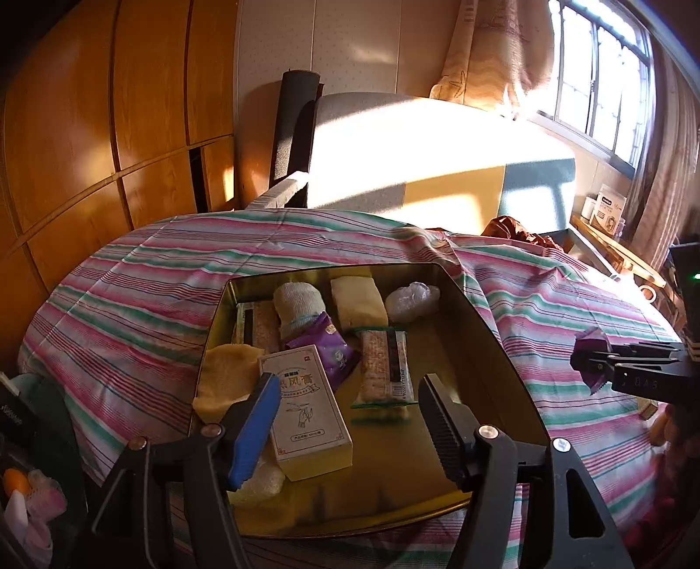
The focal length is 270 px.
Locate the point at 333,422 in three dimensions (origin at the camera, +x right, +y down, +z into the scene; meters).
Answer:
(-0.010, 0.079, 0.171)

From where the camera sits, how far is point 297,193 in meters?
1.013

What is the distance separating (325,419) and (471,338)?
0.632ft

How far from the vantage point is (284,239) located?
47.9 cm

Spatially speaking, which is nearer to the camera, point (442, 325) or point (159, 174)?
point (442, 325)

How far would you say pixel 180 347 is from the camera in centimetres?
28.4

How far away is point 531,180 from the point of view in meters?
0.792

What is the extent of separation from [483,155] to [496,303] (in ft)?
2.485

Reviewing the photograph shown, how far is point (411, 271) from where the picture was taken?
34.3cm

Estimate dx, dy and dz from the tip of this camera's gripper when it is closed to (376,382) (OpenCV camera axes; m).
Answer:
(0.026, 0.033, 0.102)

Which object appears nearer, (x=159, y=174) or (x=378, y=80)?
(x=159, y=174)

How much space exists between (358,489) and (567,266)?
59.3 centimetres

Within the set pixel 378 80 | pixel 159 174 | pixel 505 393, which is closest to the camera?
pixel 505 393

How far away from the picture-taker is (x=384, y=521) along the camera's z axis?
0.157 metres

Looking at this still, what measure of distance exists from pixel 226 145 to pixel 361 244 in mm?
1075

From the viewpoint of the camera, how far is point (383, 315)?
11.80 inches

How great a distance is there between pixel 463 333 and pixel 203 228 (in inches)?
21.85

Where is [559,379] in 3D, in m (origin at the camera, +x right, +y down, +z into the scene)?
(0.275, 0.095, 0.259)

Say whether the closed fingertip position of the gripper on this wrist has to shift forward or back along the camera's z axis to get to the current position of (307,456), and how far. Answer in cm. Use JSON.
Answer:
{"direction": "forward", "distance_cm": 2.3}

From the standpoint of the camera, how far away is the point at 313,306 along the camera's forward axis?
29.1 cm

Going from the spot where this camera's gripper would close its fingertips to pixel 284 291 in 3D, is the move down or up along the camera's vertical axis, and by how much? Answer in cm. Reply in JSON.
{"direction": "up", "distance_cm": 5.2}

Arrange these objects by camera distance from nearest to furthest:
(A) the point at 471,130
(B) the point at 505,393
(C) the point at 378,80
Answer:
(B) the point at 505,393
(A) the point at 471,130
(C) the point at 378,80

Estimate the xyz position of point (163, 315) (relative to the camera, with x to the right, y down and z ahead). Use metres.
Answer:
(-0.266, 0.013, 0.322)

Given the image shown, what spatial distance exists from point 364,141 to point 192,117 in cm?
72.7

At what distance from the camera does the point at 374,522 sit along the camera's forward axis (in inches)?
6.17

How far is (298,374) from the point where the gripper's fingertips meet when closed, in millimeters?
85
